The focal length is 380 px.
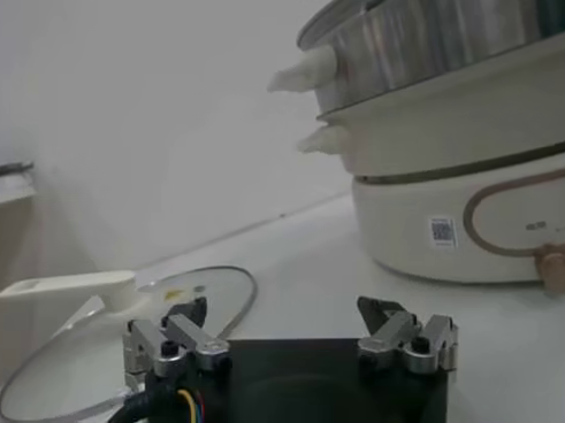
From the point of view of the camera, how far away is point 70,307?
0.716m

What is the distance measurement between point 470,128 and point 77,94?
634mm

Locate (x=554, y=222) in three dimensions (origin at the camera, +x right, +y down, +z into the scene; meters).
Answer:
(0.158, 0.006, 0.229)

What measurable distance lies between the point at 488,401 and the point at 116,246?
0.660 meters

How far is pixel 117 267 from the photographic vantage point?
710 millimetres

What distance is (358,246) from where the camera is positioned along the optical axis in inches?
17.79

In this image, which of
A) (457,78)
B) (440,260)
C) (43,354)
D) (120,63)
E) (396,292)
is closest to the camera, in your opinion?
(457,78)

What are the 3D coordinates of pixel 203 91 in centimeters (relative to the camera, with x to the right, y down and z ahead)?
(-13.9, -20.9, 65.8)

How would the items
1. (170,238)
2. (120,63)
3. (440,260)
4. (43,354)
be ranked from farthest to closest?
1. (170,238)
2. (120,63)
3. (43,354)
4. (440,260)

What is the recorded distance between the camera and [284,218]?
2.307ft

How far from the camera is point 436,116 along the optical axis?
0.244 metres

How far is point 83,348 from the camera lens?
41.4cm

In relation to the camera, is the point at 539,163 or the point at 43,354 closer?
the point at 539,163

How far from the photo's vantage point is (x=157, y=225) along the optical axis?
27.60 inches

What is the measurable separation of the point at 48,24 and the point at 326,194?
55.8cm

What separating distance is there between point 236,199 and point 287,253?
22.6cm

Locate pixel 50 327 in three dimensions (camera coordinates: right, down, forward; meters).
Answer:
(-0.463, 0.230, 0.720)

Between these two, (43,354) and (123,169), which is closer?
(43,354)

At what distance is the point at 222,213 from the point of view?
0.709 meters

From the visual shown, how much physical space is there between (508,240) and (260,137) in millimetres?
502

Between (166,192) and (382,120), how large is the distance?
508 mm

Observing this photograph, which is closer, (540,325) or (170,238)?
(540,325)

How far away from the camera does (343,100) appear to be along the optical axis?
29.2 cm
